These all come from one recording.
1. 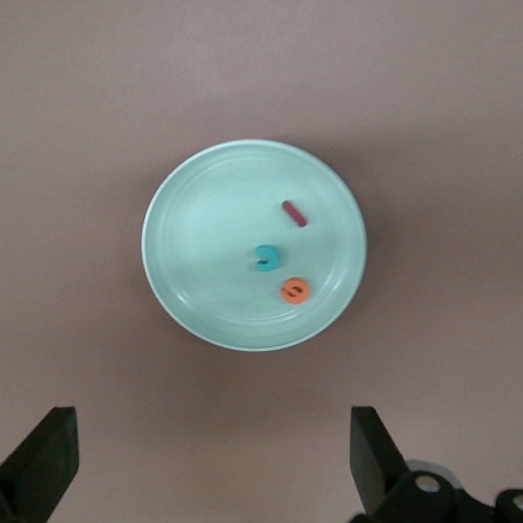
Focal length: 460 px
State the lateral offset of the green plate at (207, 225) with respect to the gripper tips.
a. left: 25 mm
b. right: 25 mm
a
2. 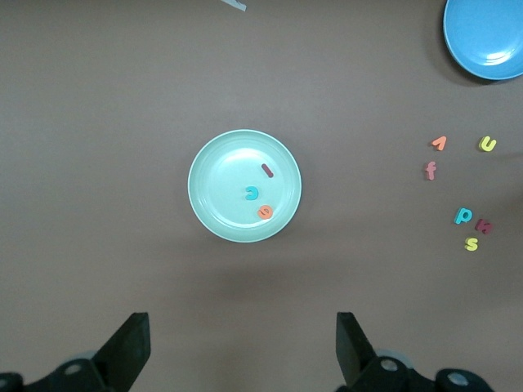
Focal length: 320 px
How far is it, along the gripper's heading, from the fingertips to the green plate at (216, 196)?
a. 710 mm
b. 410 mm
b
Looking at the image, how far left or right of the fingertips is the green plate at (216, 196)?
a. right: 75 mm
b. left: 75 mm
b
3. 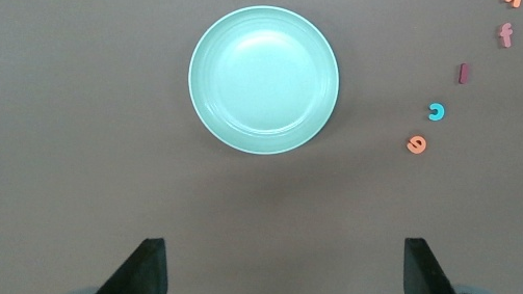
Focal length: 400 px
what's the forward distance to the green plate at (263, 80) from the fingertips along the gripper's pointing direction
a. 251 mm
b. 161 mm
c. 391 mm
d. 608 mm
c
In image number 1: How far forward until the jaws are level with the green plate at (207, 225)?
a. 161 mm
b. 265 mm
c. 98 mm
b
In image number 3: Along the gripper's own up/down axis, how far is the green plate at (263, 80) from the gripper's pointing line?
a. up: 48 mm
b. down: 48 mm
a
